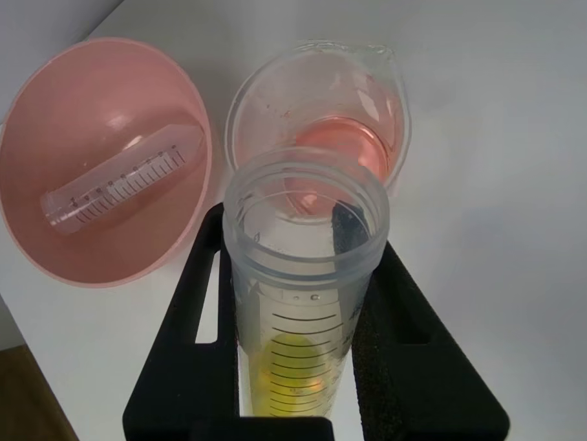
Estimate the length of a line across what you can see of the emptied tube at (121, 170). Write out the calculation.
Physical size: about 2.9 cm
Edges: (113, 156), (135, 194)
Size in pixels = sqrt((135 - 113)^2 + (194 - 156)^2) = 44 px
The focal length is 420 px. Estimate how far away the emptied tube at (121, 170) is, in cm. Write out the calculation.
Distance = focal length * physical size / size in pixels = 420 * 2.9 / 44 = 27.7 cm
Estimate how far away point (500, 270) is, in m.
0.255
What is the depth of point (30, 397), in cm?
137.9
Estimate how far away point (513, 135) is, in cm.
25.5
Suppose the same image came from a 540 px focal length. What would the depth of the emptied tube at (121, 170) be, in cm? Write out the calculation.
Distance = focal length * physical size / size in pixels = 540 * 2.9 / 44 = 35.6 cm
